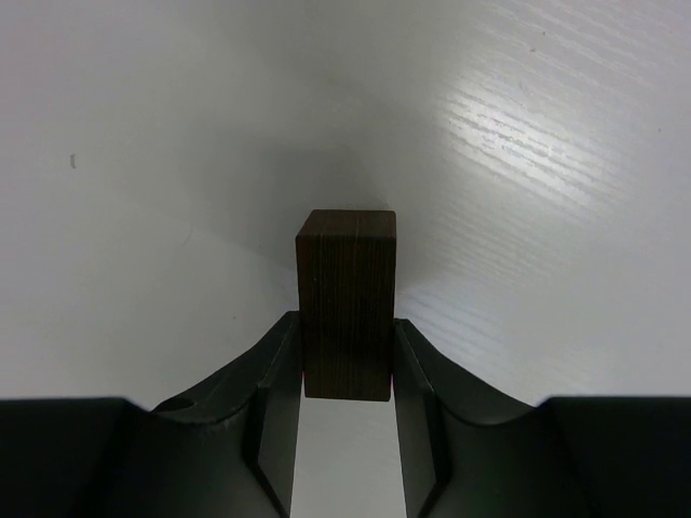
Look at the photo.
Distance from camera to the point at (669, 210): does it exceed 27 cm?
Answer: No.
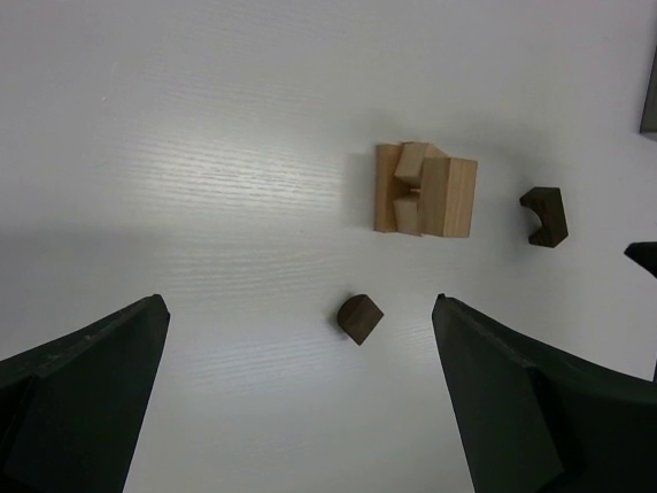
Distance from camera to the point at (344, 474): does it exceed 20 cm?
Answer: Yes.
